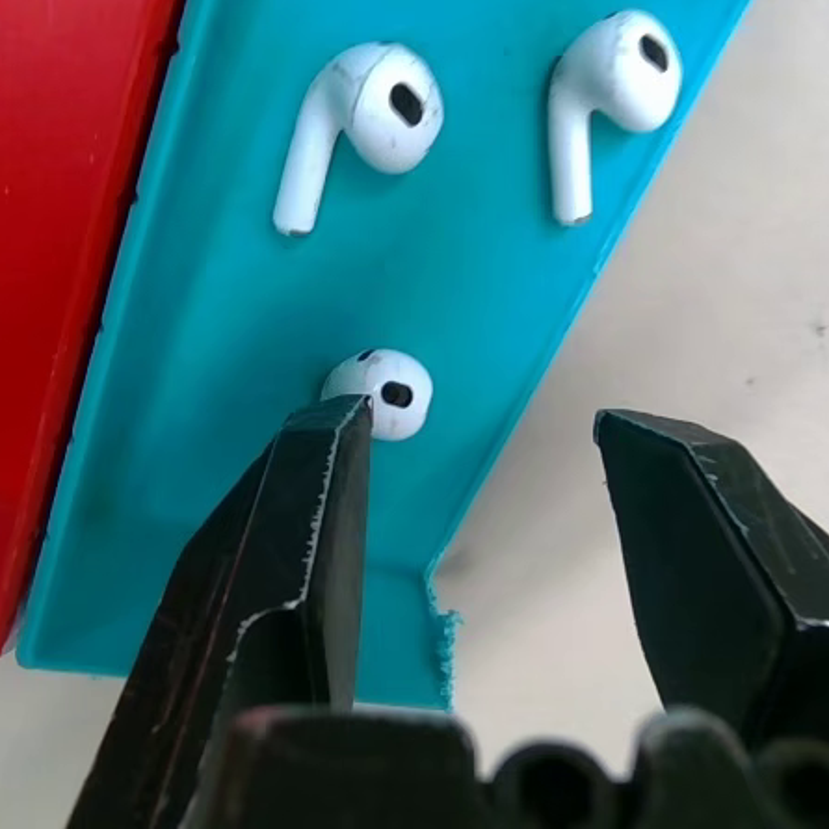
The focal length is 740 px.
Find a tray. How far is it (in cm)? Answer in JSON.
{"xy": [463, 309], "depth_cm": 13.2}
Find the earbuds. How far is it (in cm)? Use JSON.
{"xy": [374, 389], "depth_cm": 12.6}
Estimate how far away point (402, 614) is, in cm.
15.3
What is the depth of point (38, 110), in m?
0.10
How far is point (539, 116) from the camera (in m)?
0.12
